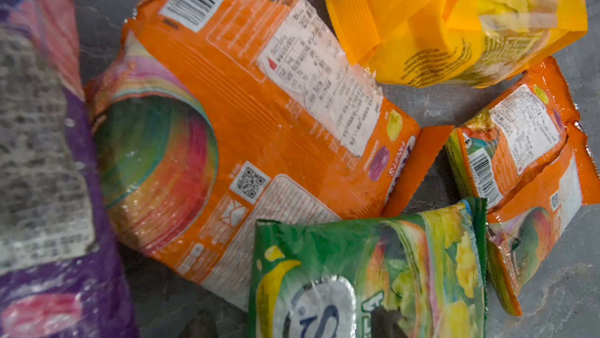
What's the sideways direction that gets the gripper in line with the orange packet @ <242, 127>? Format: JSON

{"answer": "left"}

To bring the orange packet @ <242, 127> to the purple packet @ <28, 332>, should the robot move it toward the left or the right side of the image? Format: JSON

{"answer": "left"}

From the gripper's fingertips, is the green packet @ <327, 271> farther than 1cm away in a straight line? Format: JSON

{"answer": true}

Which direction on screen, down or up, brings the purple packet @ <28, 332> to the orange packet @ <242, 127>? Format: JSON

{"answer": "up"}

